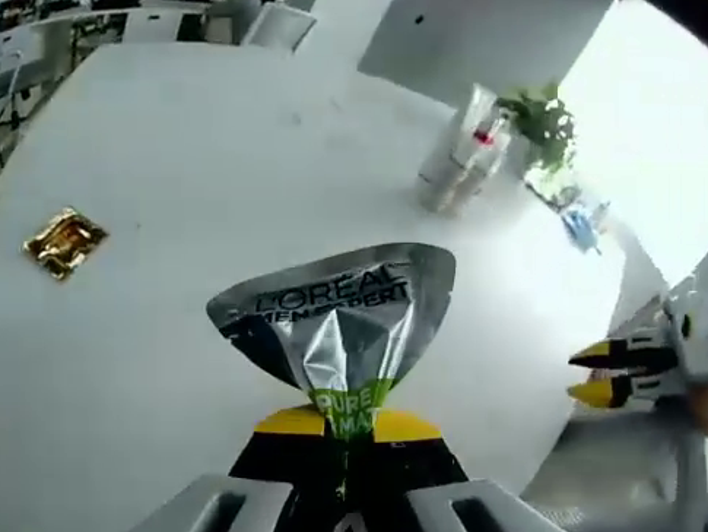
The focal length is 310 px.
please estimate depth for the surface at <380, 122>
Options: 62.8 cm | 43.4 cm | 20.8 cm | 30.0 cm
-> 62.8 cm
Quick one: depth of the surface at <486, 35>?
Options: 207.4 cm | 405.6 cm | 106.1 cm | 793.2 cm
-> 207.4 cm
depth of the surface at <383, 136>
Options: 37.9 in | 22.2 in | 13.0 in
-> 22.2 in
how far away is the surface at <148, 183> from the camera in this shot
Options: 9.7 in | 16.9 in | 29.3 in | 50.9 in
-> 9.7 in
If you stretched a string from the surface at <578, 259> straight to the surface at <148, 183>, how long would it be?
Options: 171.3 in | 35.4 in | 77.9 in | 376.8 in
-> 35.4 in
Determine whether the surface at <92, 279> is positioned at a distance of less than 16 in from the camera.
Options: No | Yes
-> Yes
